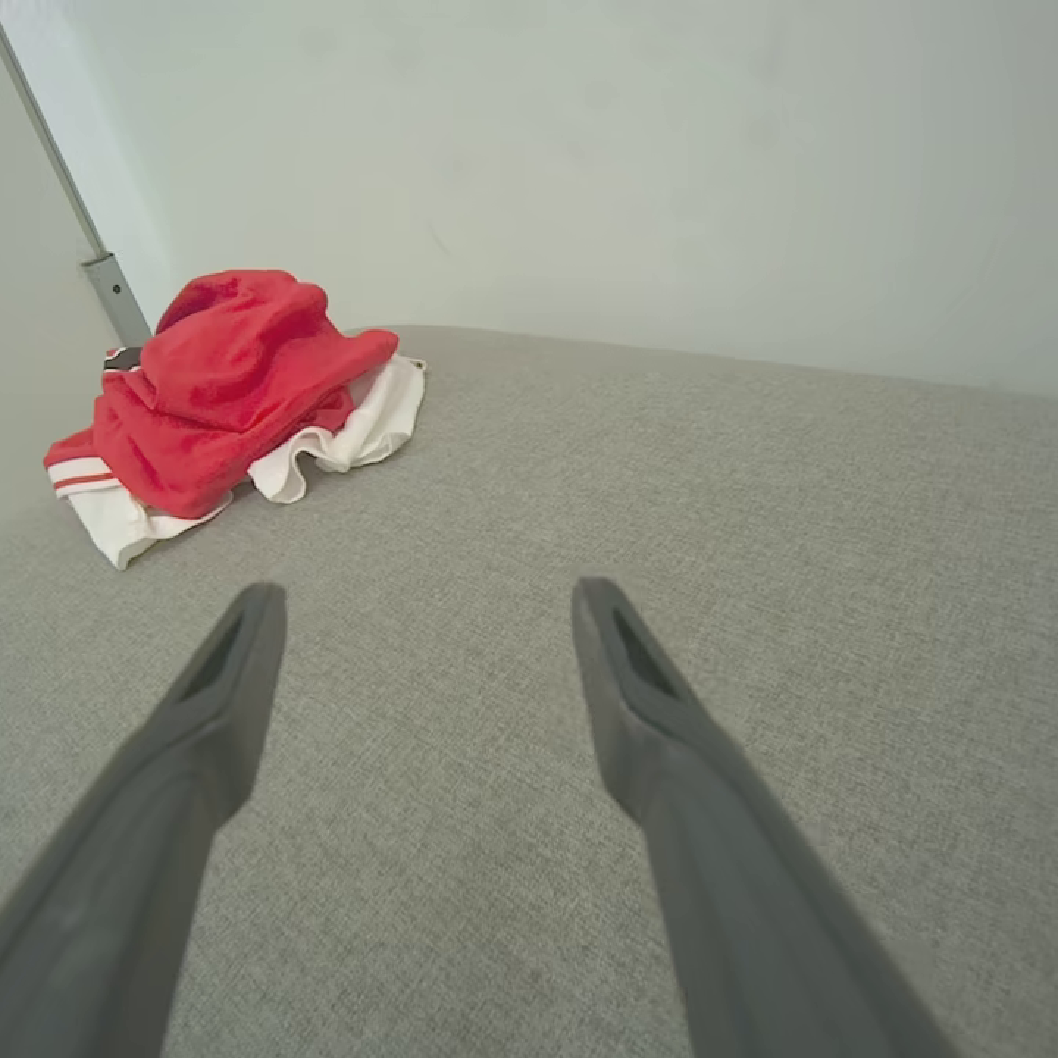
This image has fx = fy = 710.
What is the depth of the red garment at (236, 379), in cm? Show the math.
Physical size ~ 15.0 cm
Opposite edges: (146, 506), (305, 284)
Size in pixels = sqrt((305 - 146)**2 + (506 - 284)**2) = 273 px
Distance = focal length * physical size / size in pixels = 710 * 15.0 / 273 = 39.0 cm
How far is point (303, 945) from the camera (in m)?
0.182
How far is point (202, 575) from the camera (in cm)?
32.0
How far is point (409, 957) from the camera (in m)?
0.172
